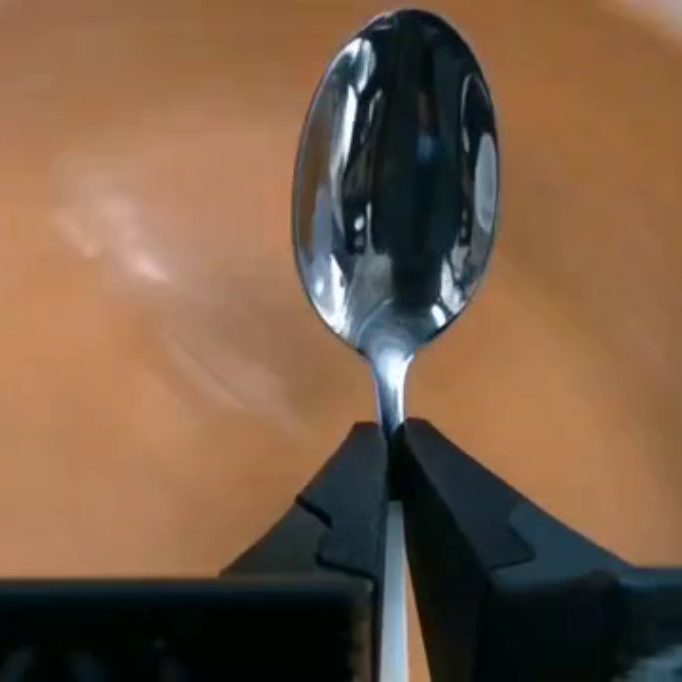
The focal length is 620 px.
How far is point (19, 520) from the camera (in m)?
0.136
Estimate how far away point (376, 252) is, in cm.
9.9
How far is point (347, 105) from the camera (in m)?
0.095
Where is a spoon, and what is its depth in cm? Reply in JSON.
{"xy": [394, 180], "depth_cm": 9.6}
